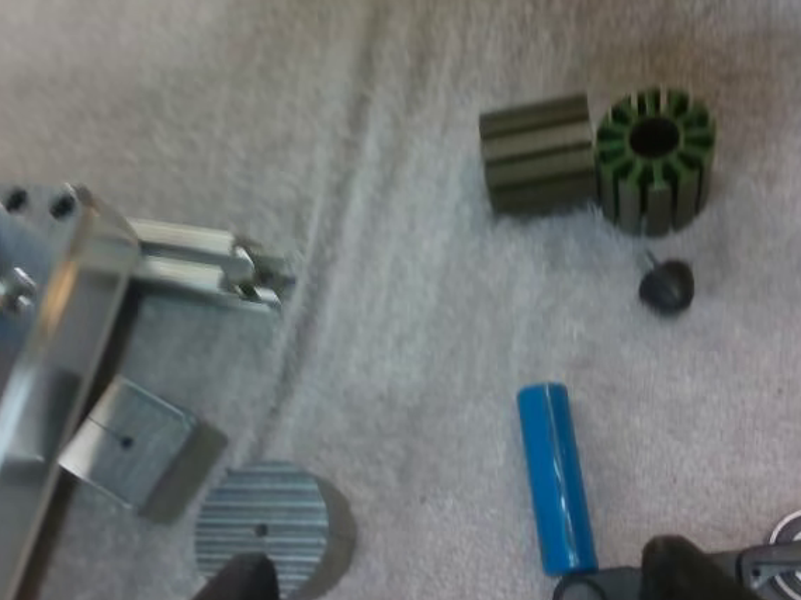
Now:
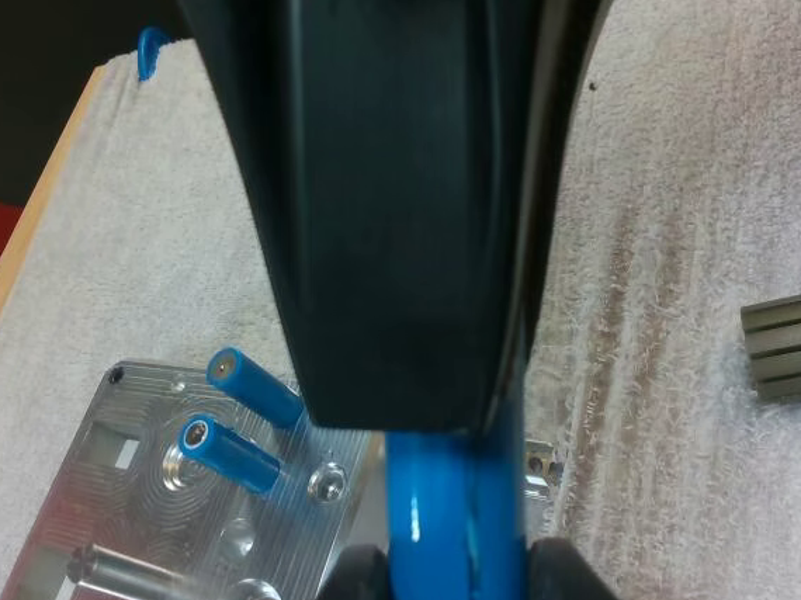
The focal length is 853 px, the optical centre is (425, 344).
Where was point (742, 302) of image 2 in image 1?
[484, 110]
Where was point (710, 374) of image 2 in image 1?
[449, 187]
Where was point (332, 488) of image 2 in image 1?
[22, 298]
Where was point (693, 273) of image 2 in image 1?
[441, 81]
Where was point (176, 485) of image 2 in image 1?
out of view
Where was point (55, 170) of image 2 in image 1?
out of view
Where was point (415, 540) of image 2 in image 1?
moved
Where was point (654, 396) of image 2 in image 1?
[393, 209]
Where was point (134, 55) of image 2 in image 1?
out of view
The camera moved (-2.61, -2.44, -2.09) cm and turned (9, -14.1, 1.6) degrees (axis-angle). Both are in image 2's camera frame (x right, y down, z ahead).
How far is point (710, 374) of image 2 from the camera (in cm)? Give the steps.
Match in image 1: (449, 187)
Lens distortion: small
Corrected for the turn = (449, 187) rotated by (-9, 14.1, -1.6) degrees = (660, 316)
Parallax in y = 316 − 374 = -58 px
Pixels from centre = 316 − 344 = -28 px
Depth = (focal length × move down − pixels from centre × move ahead) ÷ parallax = (853 × (-2.44) − (-28) × (-2.09)) ÷ (-58) = (-2081.32 − 58.52) ÷ (-58) = -2139.84 ÷ (-58) = 36.9 cm
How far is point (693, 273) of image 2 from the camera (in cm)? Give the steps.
Match in image 1: (441, 81)
Lens distortion: small
Corrected for the turn = (441, 81) rotated by (-9, 14.1, -1.6) degrees = (647, 213)
Parallax in y = 213 − 273 = -60 px
Pixels from centre = 213 − 344 = -131 px
Depth = (focal length × move down − pixels from centre × move ahead) ÷ parallax = (853 × (-2.44) − (-131) × (-2.09)) ÷ (-60) = (-2081.32 − 273.79) ÷ (-60) = -2355.11 ÷ (-60) = 39.3 cm
